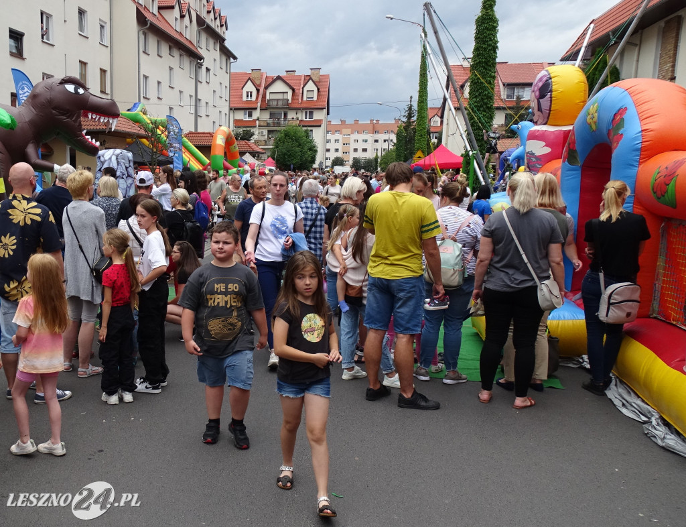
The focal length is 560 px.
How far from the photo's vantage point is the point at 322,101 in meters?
79.4

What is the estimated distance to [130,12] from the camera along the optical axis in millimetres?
29250

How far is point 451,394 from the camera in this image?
5059 millimetres

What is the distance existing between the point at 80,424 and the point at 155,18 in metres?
34.7

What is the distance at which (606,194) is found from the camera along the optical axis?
4.84 meters

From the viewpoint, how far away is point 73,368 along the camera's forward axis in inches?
216

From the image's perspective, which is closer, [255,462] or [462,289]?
[255,462]

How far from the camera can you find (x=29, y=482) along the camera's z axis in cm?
338

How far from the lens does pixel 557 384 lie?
532 cm

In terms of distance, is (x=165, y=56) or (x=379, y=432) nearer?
(x=379, y=432)

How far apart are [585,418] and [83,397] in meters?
4.17

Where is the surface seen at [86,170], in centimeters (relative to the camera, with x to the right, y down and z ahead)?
(-236, -85, 516)

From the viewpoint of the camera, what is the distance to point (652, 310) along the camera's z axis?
17.4ft

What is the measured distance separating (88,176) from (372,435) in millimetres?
3286

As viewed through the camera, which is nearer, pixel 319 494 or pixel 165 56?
pixel 319 494

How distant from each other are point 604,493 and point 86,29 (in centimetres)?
2891

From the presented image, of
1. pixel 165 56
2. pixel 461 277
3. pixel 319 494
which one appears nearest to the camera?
pixel 319 494

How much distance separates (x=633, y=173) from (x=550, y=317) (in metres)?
1.62

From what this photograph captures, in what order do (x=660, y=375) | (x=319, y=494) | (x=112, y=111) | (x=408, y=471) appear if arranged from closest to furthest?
(x=319, y=494), (x=408, y=471), (x=660, y=375), (x=112, y=111)

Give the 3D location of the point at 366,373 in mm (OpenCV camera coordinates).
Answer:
(229, 1053, 5395)

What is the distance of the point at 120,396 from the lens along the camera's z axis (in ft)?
15.6

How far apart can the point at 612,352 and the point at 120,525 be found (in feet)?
13.6

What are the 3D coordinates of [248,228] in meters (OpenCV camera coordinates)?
(-1.05, -0.38, 6.22)
